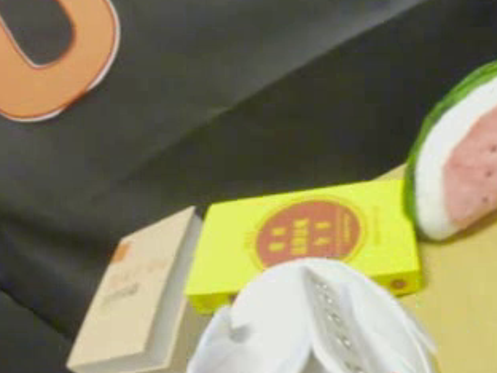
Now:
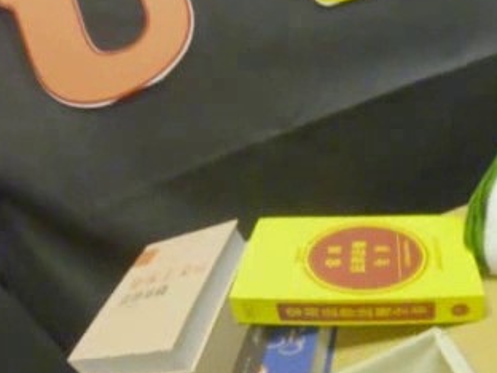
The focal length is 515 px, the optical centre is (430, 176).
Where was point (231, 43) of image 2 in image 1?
[159, 33]
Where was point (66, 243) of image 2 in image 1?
[53, 245]
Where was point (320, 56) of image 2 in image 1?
[249, 29]
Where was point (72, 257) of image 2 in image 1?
[63, 256]
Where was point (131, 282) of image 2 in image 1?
[110, 281]
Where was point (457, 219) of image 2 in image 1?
[396, 185]
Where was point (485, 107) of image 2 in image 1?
[424, 56]
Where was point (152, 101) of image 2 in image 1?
[96, 102]
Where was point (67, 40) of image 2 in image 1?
[5, 61]
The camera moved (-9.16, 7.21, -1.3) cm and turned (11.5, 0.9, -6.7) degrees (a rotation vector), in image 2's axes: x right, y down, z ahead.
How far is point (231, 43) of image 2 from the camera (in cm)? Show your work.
Same point in image 1: (159, 33)
Lens distortion: too large to triangulate
Depth: about 68.4 cm
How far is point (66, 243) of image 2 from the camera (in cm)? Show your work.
Same point in image 1: (53, 245)
Lens distortion: too large to triangulate
Depth: about 71.7 cm
